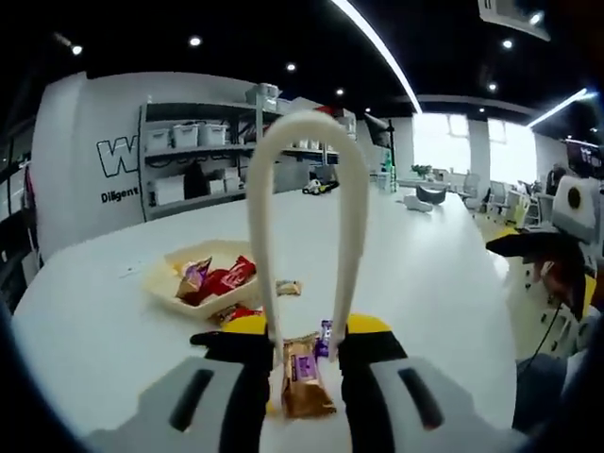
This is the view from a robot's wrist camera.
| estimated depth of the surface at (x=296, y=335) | 18.2 centimeters |
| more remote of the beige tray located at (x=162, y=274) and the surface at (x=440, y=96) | the surface at (x=440, y=96) |
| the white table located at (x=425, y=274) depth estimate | 27.2 centimeters |
